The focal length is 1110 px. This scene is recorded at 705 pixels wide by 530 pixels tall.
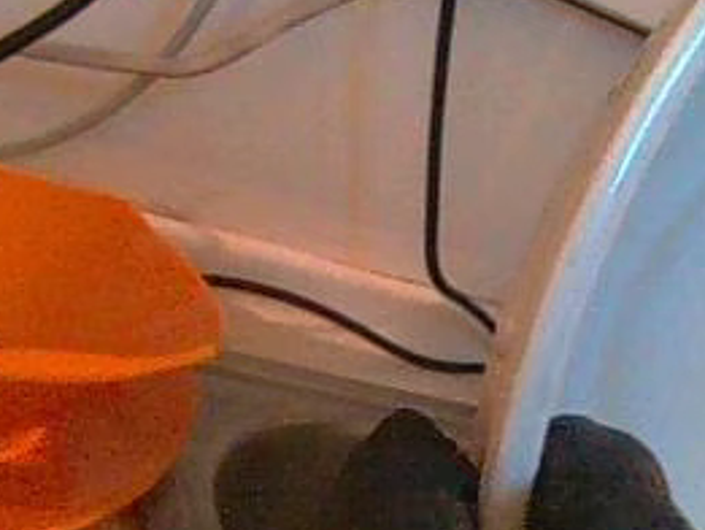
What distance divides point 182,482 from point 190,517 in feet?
0.067

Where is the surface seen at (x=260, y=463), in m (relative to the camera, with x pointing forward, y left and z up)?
(0.417, 0.035, -0.077)

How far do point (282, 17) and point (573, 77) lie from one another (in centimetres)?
16.0

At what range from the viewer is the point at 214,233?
543 millimetres

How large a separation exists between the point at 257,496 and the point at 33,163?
20.0 cm

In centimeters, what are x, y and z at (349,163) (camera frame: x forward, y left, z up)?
(55.4, 0.1, 4.9)

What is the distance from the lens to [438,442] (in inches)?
3.31

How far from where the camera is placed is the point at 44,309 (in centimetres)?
39.8

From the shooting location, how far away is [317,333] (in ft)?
1.826

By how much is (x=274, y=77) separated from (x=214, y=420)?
175mm

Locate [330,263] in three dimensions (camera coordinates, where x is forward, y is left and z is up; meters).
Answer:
(0.569, 0.011, -0.001)

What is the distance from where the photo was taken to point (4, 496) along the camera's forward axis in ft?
1.021

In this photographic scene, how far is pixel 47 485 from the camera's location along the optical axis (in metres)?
0.322

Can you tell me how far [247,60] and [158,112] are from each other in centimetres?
4.7

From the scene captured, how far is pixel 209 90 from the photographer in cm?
51.7

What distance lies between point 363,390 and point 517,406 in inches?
17.25

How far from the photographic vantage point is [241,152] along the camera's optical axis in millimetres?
534

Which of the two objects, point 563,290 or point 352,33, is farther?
point 352,33

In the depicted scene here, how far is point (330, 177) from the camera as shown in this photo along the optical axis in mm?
553

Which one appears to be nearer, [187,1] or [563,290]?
[563,290]
